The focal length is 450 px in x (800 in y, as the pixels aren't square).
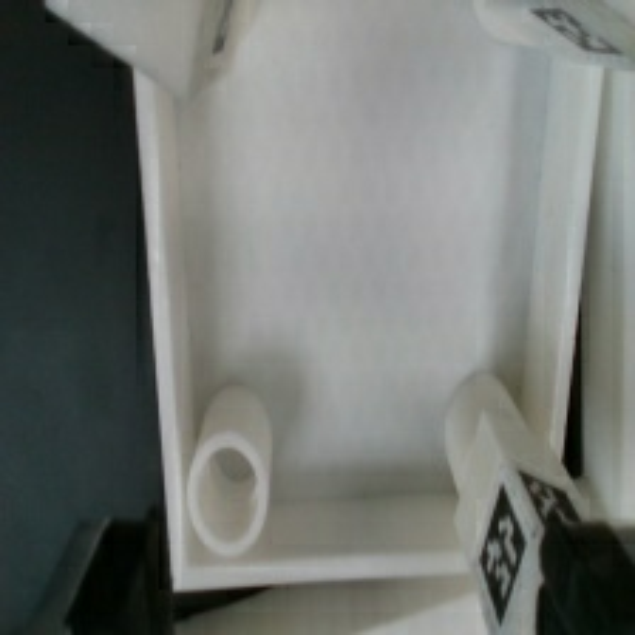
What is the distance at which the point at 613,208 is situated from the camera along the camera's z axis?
177 mm

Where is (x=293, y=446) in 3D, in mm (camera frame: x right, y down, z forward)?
(-14, 36, 211)

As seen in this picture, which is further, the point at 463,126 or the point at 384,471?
the point at 384,471

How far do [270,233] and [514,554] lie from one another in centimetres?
11.6

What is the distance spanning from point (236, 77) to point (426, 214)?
0.280ft

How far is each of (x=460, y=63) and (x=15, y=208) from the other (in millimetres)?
188

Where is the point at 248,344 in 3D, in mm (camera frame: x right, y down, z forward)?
(-33, 8, 201)

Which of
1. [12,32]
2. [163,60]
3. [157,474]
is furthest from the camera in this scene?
[157,474]

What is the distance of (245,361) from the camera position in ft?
0.665

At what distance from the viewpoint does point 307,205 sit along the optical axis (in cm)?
19.0

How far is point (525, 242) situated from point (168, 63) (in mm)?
159

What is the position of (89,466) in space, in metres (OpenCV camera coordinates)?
(-0.110, 0.041, 0.213)

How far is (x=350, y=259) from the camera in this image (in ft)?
0.641

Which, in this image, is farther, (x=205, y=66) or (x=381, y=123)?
(x=381, y=123)

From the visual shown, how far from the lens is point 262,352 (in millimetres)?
202

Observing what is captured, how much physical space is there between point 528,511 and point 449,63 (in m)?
0.101

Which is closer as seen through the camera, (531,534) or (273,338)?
(531,534)

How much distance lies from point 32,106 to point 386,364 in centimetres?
16.1

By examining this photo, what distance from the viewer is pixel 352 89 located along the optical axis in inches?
7.18

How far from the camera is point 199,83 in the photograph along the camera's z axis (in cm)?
10.6

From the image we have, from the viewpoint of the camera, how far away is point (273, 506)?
212 millimetres

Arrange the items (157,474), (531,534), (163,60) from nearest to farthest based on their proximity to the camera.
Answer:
(163,60) < (531,534) < (157,474)

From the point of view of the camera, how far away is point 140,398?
0.207m
